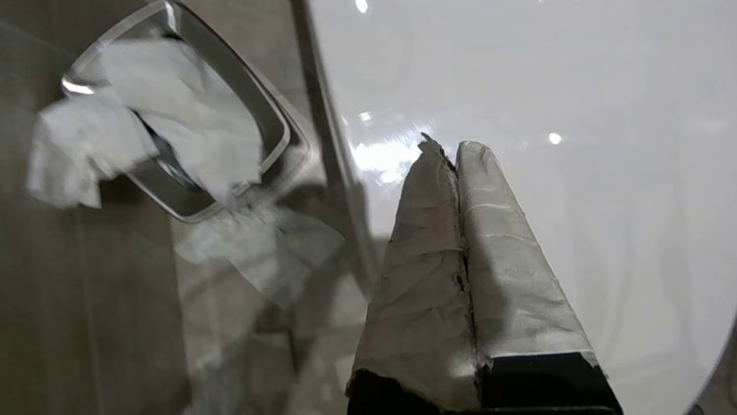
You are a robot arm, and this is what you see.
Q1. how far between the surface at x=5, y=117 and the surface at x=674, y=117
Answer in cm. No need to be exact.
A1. Estimated: 61 cm.

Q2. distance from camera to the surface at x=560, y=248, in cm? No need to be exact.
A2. Maybe 43 cm.

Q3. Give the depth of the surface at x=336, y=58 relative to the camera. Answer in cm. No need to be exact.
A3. Estimated at 41 cm.

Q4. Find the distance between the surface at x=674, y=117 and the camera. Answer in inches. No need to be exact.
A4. Around 17 in.

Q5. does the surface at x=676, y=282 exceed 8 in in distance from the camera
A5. yes

